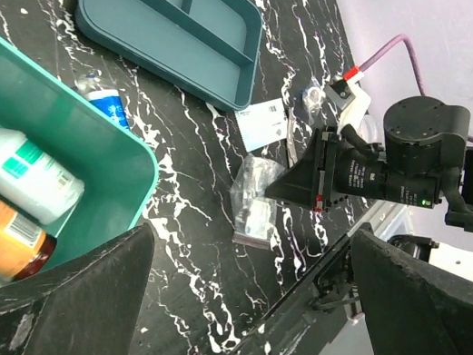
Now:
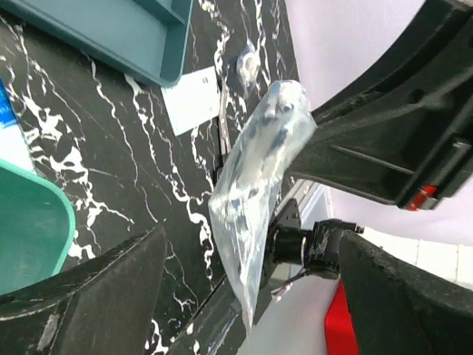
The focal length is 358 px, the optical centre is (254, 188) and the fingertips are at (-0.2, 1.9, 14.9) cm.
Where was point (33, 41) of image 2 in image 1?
[143, 78]
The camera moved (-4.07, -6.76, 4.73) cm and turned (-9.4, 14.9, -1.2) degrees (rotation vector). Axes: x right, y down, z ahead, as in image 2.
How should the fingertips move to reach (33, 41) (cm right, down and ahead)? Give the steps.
In image 1: (143, 78)
Lens distortion: small
Without the rotation = (143, 78) rotated by (9.4, -14.9, 1.2) degrees = (19, -15)
Disparity in y = -15 − 41 = -56 px
Pixels from centre = -15 − 188 = -203 px
Depth = (focal length × move down − pixels from centre × move ahead) / disparity = (358 × (-6.76) − (-203) × 4.73) / (-56) = (-2420.08 − (-960.19)) / (-56) = -1459.89 / (-56) = 26.1 cm
Right of the camera ≈ -16.4 cm
Down from the camera ≈ -10.9 cm
Offset = (right, down, depth) − fingertips = (-16.4, -10.9, 26.1) − (-0.2, 1.9, 14.9) = (-16.2, -12.8, 11.2) cm
Between the fingers? no
